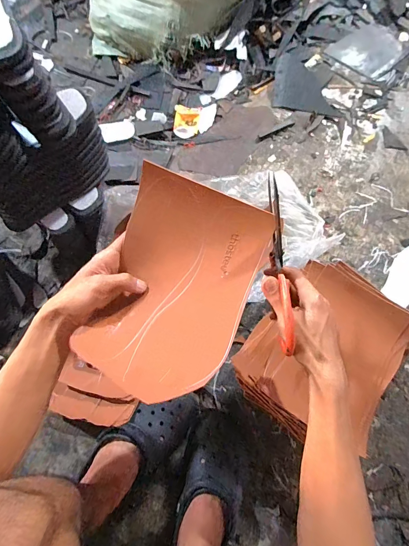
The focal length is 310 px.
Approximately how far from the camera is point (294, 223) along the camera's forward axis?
2.268 feet

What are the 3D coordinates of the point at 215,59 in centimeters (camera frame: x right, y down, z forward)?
(3.2, -61.3, 88.3)

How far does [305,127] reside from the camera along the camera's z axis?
79.0cm

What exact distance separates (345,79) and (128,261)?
0.822 m

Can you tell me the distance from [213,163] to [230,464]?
0.657 m

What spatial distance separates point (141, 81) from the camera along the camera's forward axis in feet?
2.918

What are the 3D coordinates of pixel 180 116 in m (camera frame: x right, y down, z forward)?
(-0.067, -0.427, 0.840)

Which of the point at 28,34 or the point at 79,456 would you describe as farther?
the point at 28,34

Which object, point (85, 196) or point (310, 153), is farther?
point (310, 153)

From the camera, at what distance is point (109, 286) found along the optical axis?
0.367 metres

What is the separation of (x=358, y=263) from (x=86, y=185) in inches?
23.95

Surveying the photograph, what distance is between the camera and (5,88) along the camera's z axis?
1.242ft

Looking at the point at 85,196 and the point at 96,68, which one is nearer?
the point at 85,196

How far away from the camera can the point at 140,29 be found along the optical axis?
835 millimetres

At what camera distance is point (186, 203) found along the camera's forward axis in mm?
383

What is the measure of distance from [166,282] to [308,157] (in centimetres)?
57.3

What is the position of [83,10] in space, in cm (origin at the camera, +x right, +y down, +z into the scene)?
(-37.7, -81.6, 94.9)

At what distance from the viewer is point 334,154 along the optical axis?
2.536ft

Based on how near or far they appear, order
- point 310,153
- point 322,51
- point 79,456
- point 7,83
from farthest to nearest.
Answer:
point 322,51 > point 310,153 > point 79,456 > point 7,83

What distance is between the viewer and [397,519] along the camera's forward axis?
56.6 centimetres

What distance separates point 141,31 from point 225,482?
1083 millimetres

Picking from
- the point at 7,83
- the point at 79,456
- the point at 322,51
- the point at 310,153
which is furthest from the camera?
the point at 322,51

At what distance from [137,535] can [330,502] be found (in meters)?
0.399
